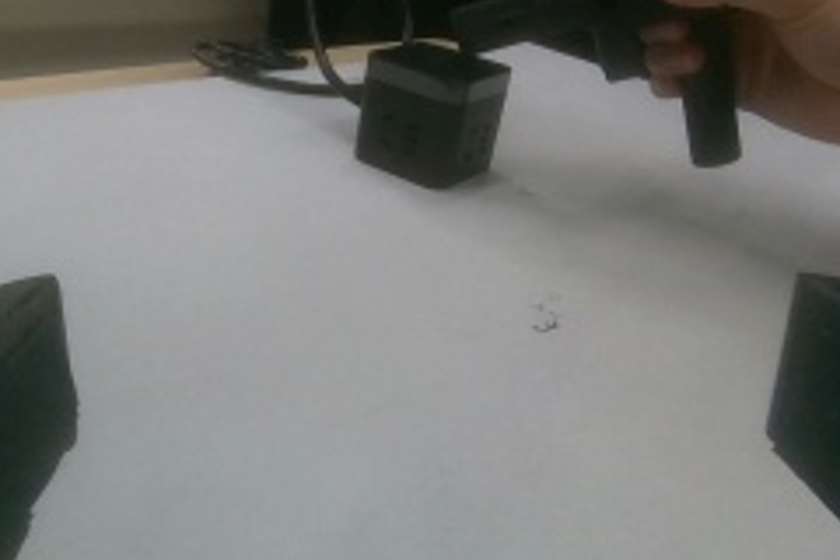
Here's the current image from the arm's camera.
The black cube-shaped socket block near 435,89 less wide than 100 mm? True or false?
true
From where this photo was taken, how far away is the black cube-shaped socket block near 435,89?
366 mm
